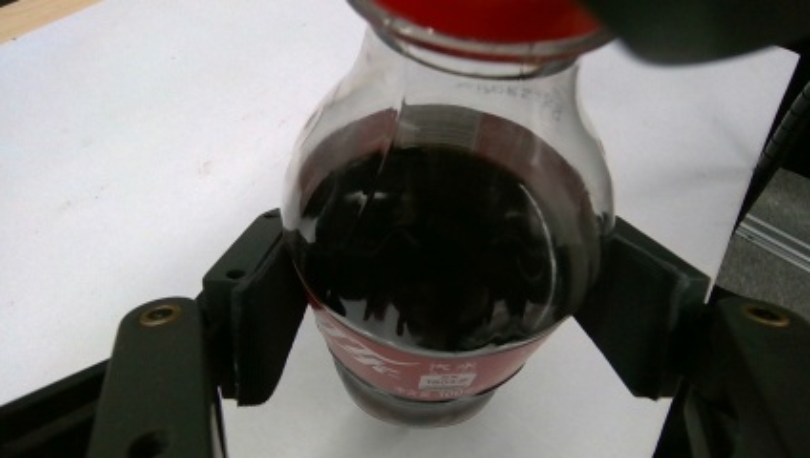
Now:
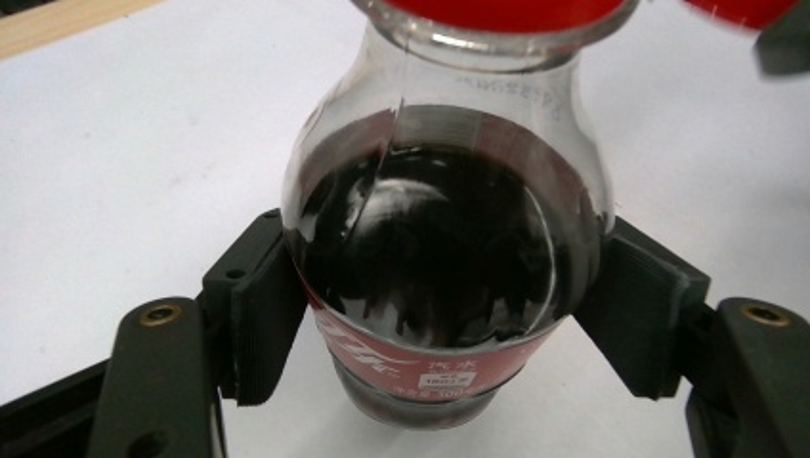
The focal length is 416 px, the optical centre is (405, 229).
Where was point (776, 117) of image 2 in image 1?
[671, 88]
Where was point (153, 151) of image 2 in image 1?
[42, 177]
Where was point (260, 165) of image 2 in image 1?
[156, 180]
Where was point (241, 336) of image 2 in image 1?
on the gripper
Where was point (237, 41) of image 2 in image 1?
[135, 56]
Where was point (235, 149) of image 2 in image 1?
[130, 167]
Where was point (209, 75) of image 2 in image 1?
[104, 94]
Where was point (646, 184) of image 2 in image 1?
hidden
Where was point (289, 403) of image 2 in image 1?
hidden
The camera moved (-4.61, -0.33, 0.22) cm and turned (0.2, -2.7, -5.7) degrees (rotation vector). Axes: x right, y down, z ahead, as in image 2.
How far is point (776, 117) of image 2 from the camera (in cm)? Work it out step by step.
In image 1: (671, 88)
Lens distortion: small
Without the rotation = (671, 88) rotated by (-0.2, 2.7, 5.7) degrees = (712, 114)
Disparity in x = 712 - 776 = -64 px
Pixels from centre = 712 - 405 = 307 px
Depth = (focal length * move right - pixels from centre * move ahead) / disparity = (416 * (-4.61) - 307 * 0.22) / (-64) = (-1917.76 - 67.54) / (-64) = -1985.3 / (-64) = 31.0 cm
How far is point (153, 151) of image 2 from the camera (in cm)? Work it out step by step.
In image 1: (42, 177)
Lens distortion: small
Without the rotation = (42, 177) rotated by (-0.2, 2.7, 5.7) degrees = (82, 147)
Disparity in x = 82 - 153 = -71 px
Pixels from centre = 82 - 405 = -323 px
Depth = (focal length * move right - pixels from centre * move ahead) / disparity = (416 * (-4.61) - (-323) * 0.22) / (-71) = (-1917.76 - (-71.06)) / (-71) = -1846.7 / (-71) = 26.0 cm
